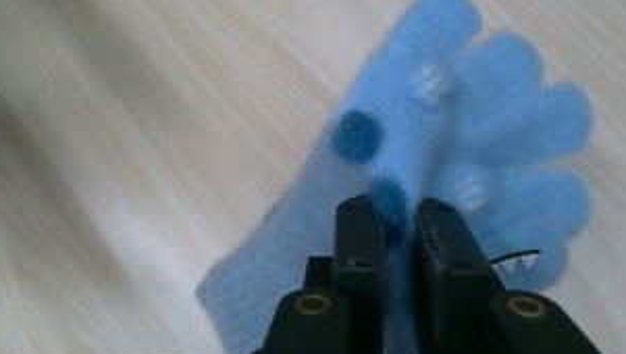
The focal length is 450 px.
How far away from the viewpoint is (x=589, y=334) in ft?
0.540

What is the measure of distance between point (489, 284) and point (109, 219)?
18.7 cm

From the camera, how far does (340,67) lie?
211 millimetres

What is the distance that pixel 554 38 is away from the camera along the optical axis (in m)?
0.198

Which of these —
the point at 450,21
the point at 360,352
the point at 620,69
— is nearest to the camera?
the point at 360,352

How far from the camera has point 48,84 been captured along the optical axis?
0.763 feet

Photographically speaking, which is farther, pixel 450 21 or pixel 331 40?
pixel 331 40

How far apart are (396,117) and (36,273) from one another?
0.190 meters

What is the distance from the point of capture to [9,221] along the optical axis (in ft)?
0.708

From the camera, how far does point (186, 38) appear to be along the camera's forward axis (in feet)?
0.747

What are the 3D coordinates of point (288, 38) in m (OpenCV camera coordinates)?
(-0.011, -0.065, 0.219)

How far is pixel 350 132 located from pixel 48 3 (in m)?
0.225

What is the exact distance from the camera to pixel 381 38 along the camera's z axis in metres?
0.211

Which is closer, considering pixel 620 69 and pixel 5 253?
pixel 620 69

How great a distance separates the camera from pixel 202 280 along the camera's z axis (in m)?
0.195

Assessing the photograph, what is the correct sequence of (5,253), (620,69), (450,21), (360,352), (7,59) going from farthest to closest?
(7,59), (5,253), (620,69), (450,21), (360,352)

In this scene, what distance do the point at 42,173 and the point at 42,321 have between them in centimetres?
6.7

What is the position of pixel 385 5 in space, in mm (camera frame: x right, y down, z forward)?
(35, -81, 215)

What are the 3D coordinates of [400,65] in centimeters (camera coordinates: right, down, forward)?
(1.8, -2.3, 9.3)

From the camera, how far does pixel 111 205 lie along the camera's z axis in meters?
0.210

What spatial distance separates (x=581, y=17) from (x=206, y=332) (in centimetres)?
21.5

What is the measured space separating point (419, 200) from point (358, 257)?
0.078 ft
